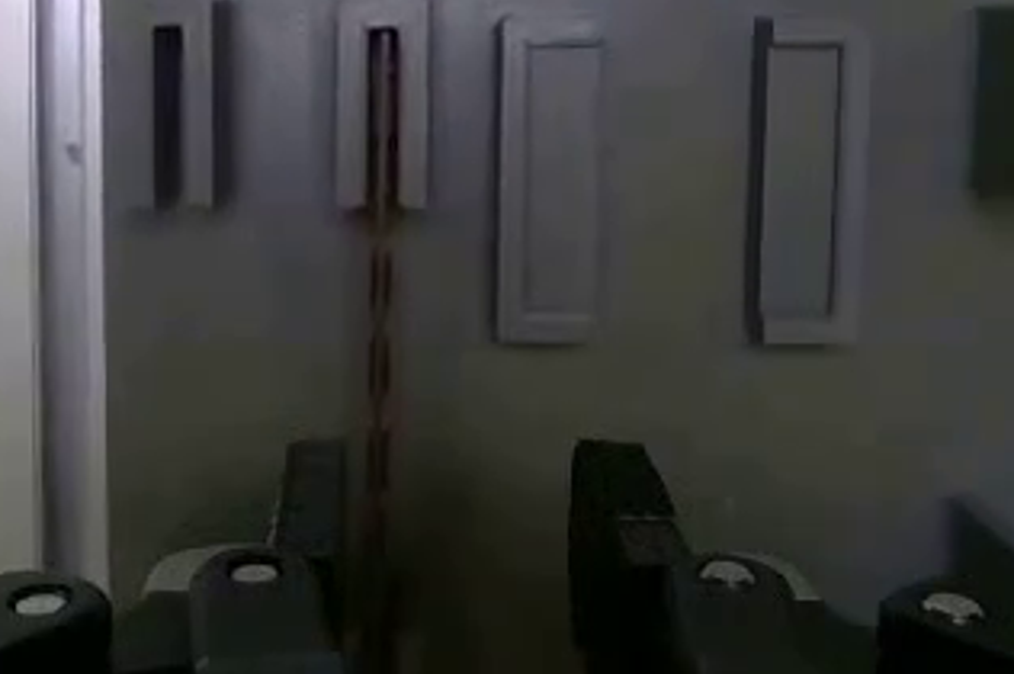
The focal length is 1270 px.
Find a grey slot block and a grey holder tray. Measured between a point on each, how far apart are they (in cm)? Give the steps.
Grey slot block: at (550, 59), depth ≈ 22.4 cm
Grey holder tray: at (829, 216), depth ≈ 22.6 cm
Gap across the image ≈ 5.8 cm
Depth gap = 22.6 − 22.4 = 0.2 cm
Total distance = √(gap across the image² + depth gap²) = √(5.8² + 0.2²) = 5.8 cm
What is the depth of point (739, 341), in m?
0.236
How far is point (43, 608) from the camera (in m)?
0.108
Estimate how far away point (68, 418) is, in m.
0.247
